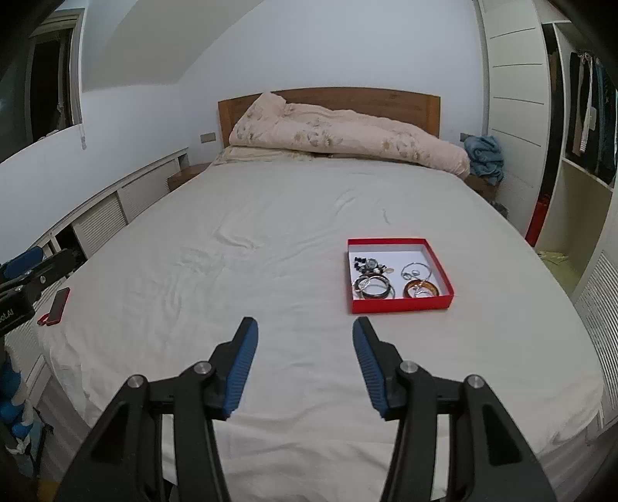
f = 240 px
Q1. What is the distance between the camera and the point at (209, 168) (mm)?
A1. Somewhere near 1554 mm.

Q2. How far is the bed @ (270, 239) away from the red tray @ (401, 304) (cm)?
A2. 39.9 cm

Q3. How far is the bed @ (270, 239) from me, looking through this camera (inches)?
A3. Its depth is about 26.0 in.

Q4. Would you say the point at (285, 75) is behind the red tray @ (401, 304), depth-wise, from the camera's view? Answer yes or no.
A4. Yes

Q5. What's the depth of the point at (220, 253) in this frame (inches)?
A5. 24.3 in, roughly.

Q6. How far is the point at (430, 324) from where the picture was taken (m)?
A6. Approximately 0.385 m.

